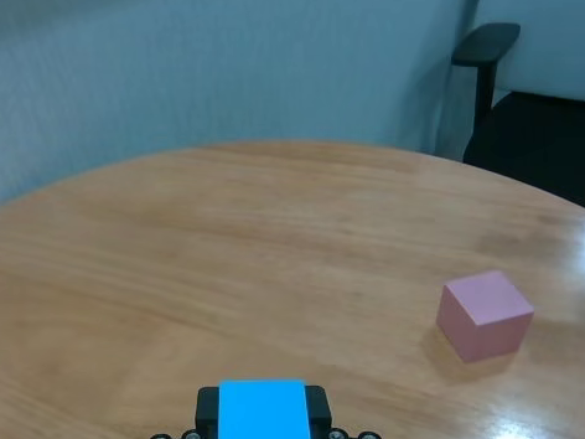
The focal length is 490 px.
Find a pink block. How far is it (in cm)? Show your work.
Location: (486, 315)
Edge pixels: (440, 326), (529, 305)
Apparent span = √((529 - 440)² + (326 - 305)²) = 91 px
Actual span ≈ 4.4 cm
Depth = focal length · actual span / apparent span = 490 · 4.4 / 91 = 23.7 cm
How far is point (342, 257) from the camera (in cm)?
31.8
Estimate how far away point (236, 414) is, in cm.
15.0
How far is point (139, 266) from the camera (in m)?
0.341
